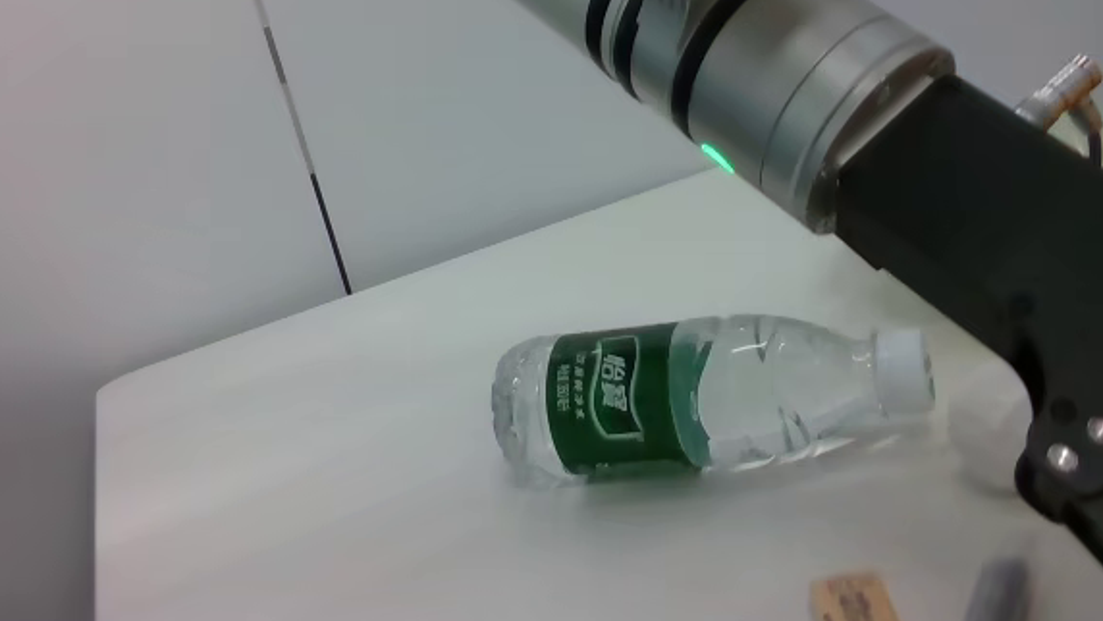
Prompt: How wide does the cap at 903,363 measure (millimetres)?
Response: 21 millimetres

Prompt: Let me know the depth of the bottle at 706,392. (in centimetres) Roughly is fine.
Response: 45 centimetres

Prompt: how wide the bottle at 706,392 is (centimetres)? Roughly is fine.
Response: 6 centimetres

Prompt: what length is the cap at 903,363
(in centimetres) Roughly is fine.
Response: 3 centimetres

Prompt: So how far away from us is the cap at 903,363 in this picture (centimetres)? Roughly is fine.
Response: 44 centimetres

